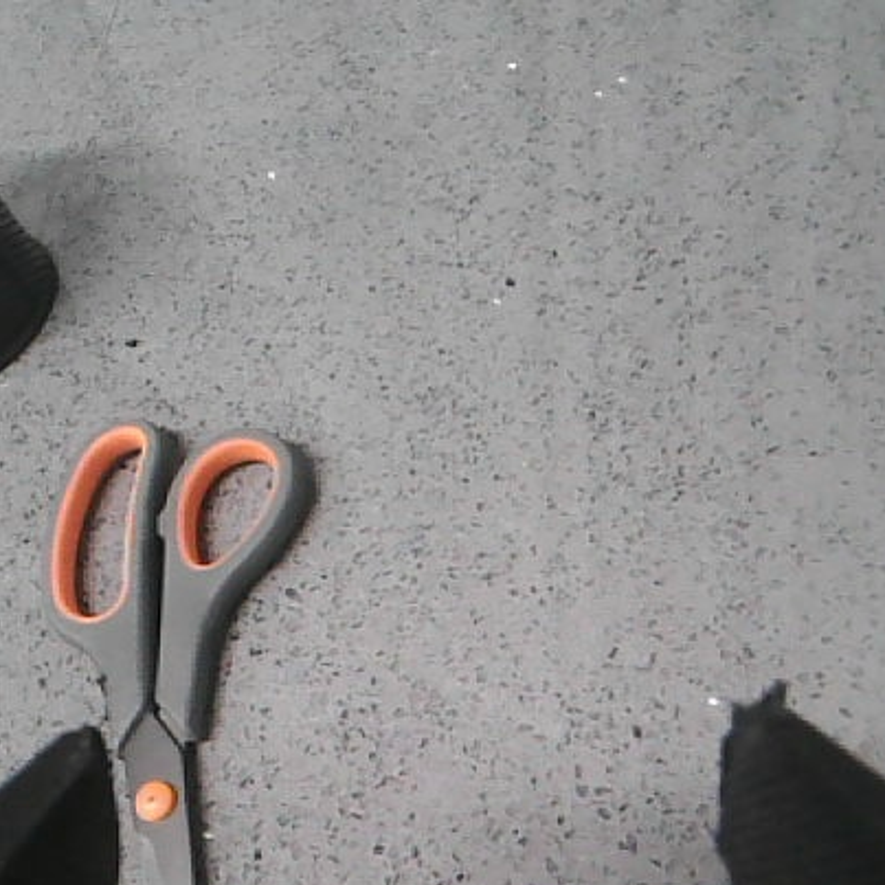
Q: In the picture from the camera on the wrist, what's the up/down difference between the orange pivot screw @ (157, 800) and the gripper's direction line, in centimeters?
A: Looks like 9.2cm down.
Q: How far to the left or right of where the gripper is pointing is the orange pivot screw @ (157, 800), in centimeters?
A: Approximately 6.5cm to the left.
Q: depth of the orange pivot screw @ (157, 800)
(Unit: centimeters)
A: Somewhere near 26.8cm.
